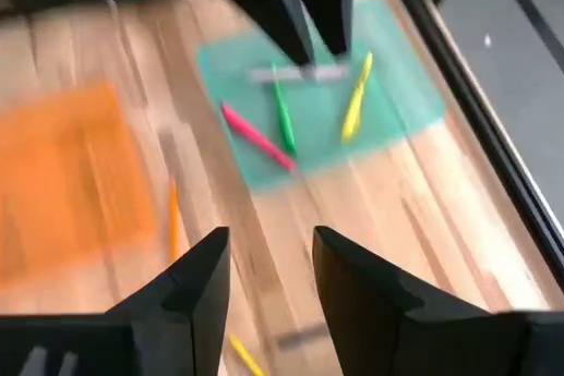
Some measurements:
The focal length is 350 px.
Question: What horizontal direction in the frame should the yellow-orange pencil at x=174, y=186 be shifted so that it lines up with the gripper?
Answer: Right.

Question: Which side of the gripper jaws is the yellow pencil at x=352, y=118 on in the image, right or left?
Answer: Right.

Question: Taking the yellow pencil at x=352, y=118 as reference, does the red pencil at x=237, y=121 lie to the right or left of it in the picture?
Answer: Left.

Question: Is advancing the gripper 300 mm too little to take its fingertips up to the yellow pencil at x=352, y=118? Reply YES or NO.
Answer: YES.

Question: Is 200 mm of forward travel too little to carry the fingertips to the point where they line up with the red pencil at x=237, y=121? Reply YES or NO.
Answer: YES.

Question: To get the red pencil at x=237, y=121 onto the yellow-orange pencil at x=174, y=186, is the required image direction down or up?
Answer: Down.

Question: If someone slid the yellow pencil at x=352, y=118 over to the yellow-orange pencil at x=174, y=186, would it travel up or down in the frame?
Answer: Down.

